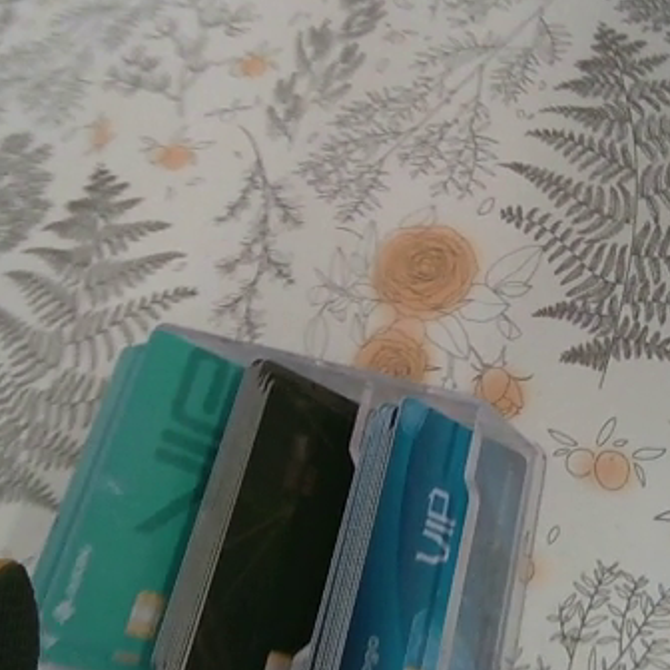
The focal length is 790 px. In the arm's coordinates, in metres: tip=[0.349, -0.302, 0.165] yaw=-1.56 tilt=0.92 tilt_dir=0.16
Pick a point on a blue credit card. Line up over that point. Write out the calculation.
Blue credit card: at (389, 663)
Going straight down, the gripper lands at: (455, 648)
Error right in the picture ≈ -0.016 m
Error up in the picture ≈ -0.004 m
Picture right, in the arm's axes = (cos(yaw), sin(yaw)) = (cos(-1.56), sin(-1.56)) = (0.011, -1.000)
Picture up, in the arm's axes = (-sin(yaw), cos(yaw)) = (1.000, 0.011)
Move = error right * picture right + error up * picture up = -0.016 * (0.011, -1.000) + (-0.004) * (1.000, 0.011) = (-0.004, 0.016) m
Target = tip + move = (0.349, -0.302) + (-0.004, 0.016) = (0.345, -0.286) m
Distance to move = sqrt((-0.004)^2 + 0.016^2) = 0.016 m
Lined up before the move (within 0.02 m)? 0.016 < 0.02, so yes
